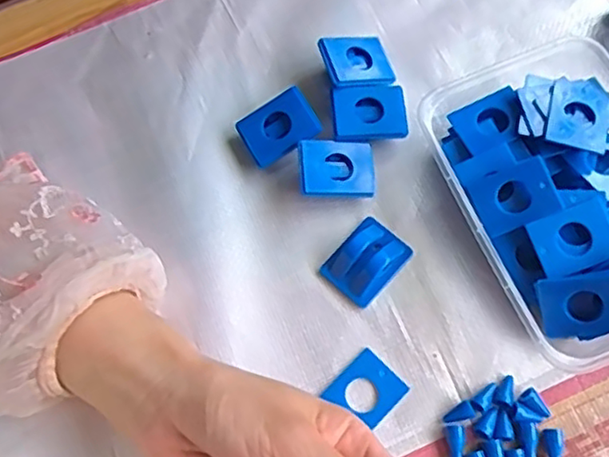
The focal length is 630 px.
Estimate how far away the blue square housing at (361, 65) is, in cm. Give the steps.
Edge pixels: (319, 40), (394, 81)
Real size ≈ 5.2 cm
Size in pixels = √((394 - 319)² + (81 - 40)²) = 85 px
Depth = focal length · real size / size in pixels = 630 · 5.2 / 85 = 38.5 cm
